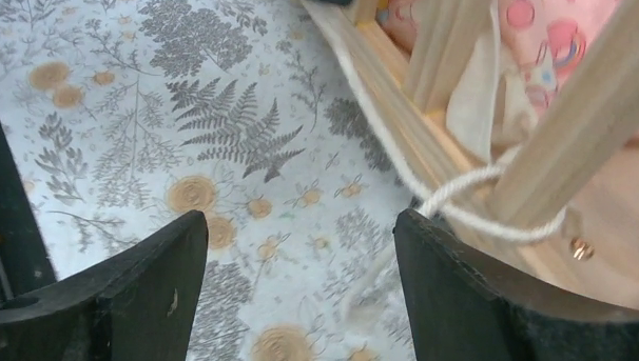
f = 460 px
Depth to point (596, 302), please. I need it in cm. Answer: 7.7 cm.
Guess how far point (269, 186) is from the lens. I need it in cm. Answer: 38.2 cm.
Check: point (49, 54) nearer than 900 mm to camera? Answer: Yes.
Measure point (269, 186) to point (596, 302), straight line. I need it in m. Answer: 0.317 m.
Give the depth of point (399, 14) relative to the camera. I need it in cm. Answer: 31.7 cm.
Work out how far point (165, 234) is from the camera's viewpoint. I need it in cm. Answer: 11.7 cm.
